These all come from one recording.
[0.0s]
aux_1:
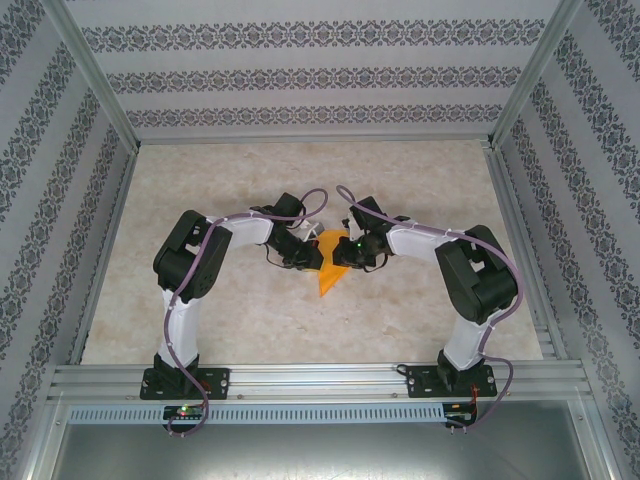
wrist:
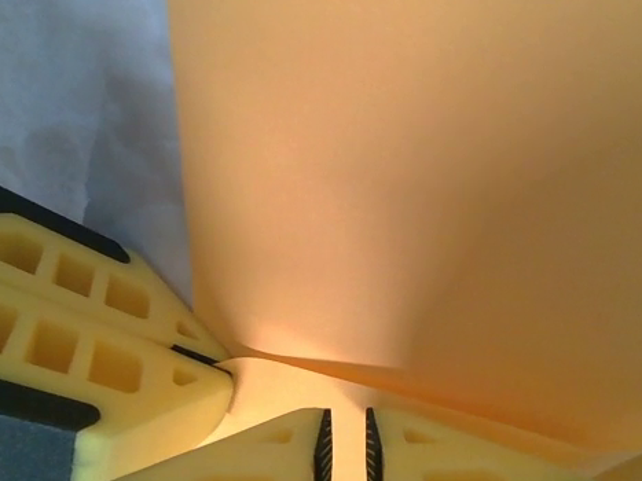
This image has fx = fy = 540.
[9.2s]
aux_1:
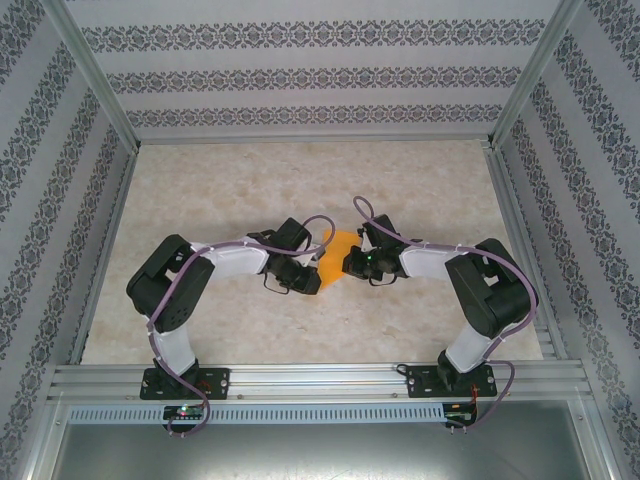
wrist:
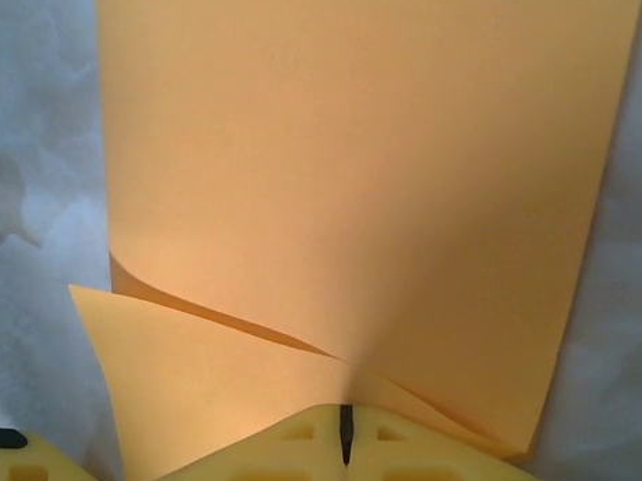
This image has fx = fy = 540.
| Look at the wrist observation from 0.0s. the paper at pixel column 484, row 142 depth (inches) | 3 |
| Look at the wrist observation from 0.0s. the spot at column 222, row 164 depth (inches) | 4 |
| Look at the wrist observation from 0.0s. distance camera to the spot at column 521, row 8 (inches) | 3 |
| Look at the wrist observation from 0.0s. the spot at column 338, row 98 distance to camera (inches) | 4 |
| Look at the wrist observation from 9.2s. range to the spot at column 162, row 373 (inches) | 5 |
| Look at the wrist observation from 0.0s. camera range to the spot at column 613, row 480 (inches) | 3 |
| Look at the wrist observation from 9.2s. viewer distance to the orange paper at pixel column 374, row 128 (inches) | 3 |
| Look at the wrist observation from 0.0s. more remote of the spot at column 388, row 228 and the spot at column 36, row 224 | spot at column 36, row 224 |
